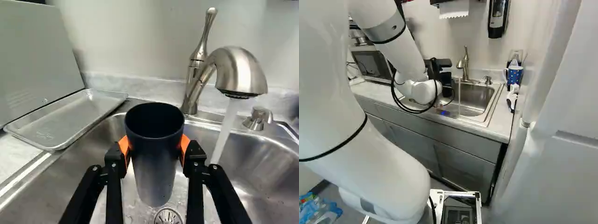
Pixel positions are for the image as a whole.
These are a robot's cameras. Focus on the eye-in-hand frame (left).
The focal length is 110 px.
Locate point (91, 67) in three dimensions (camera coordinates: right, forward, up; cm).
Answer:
(-29.5, 52.7, 23.7)

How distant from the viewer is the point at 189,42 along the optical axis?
36.8 cm

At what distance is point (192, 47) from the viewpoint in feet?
1.220

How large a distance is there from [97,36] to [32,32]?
202mm

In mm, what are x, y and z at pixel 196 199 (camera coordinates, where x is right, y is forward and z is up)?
(35, 90, -67)

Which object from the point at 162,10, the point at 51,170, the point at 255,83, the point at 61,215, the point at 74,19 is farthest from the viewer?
the point at 74,19

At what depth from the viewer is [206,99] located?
0.419m

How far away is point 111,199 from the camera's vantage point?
0.299ft

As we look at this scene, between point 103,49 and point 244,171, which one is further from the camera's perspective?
point 103,49

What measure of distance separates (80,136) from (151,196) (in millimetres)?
232

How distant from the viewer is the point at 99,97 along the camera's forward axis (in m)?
0.511

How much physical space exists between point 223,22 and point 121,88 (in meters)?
0.426

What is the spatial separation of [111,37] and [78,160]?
450 mm

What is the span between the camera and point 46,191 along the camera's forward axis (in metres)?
0.225

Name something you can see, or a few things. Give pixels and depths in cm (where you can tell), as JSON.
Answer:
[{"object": "faucet", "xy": [240, 70], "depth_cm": 12.0}, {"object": "dark cup", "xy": [155, 158]}]

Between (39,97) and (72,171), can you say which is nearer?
(72,171)

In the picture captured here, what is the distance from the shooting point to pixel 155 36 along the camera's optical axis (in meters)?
0.385

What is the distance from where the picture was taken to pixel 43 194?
219mm
